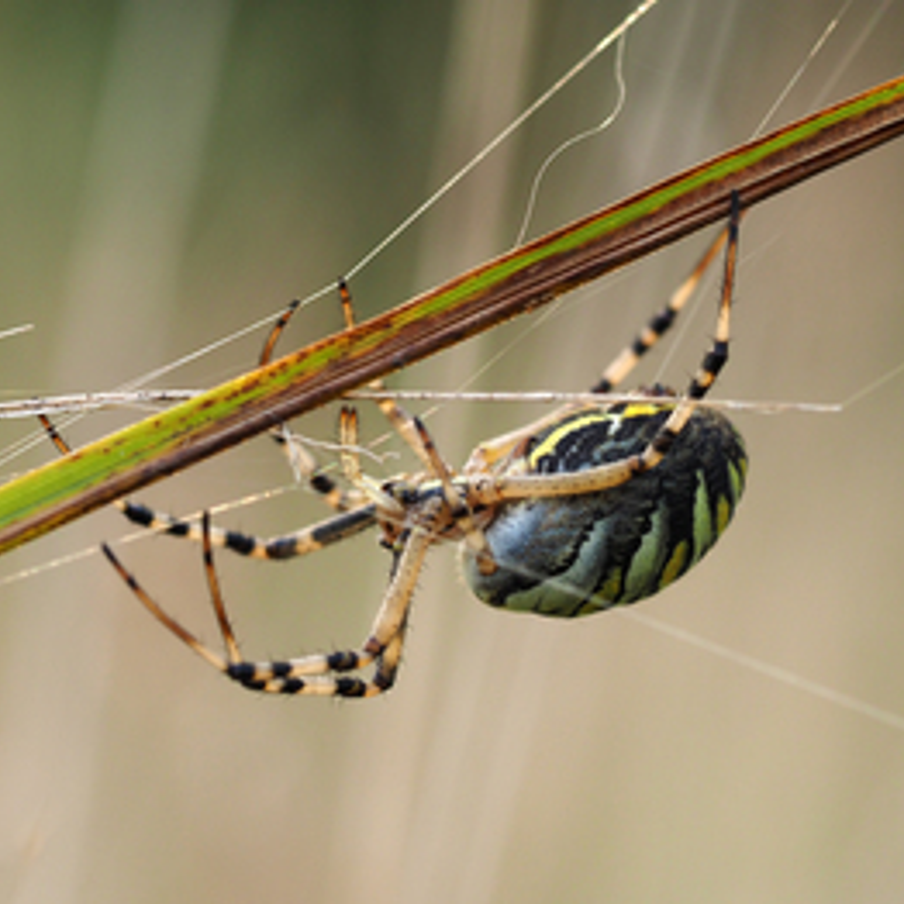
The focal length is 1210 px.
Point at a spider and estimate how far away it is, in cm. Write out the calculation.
Position in the image: (508, 508)
Opposite edges: (156, 619), (736, 433)
Span in pixels = √((736 − 156)² + (619 − 433)²) = 609 px
Actual span ≈ 2.2 cm
Depth = focal length × actual span / span in pixels = 1210 × 2.2 / 609 = 4.4 cm
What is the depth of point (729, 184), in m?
0.026
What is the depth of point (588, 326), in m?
0.063
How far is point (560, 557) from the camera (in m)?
0.045
